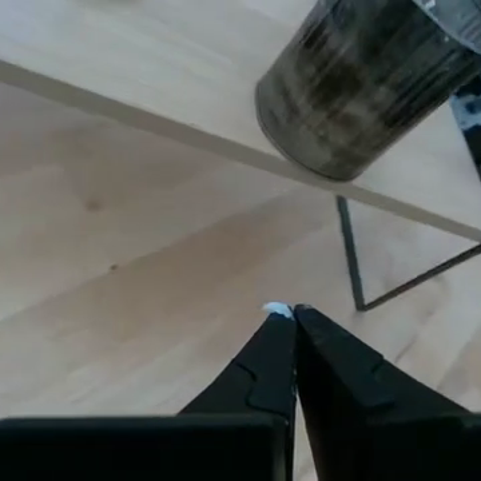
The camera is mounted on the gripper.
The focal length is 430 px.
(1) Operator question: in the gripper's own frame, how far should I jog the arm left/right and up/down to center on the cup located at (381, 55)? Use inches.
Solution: It's 1.7 in right and 2.7 in up.
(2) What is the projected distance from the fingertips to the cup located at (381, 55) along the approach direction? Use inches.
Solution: The cup located at (381, 55) is 3.6 in ahead.
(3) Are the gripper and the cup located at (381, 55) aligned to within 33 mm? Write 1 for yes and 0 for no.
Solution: 0
